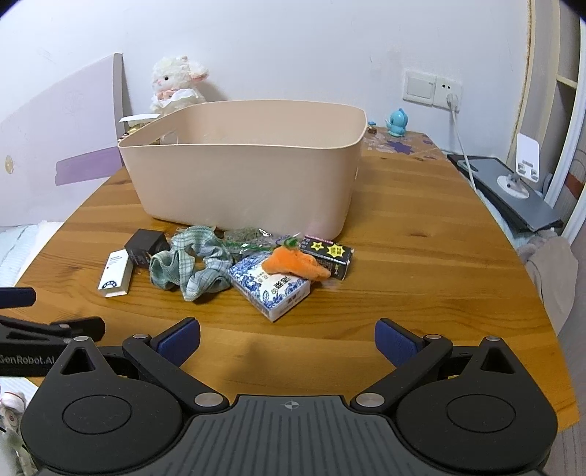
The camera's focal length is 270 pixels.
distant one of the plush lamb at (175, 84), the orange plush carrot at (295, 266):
The plush lamb.
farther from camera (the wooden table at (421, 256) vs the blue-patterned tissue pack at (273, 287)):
The wooden table.
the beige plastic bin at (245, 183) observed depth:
251 mm.
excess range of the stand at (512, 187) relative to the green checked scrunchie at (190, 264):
262 mm.
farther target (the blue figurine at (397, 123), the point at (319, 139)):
The blue figurine at (397, 123).
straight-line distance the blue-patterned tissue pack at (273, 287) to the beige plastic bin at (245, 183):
102 mm.
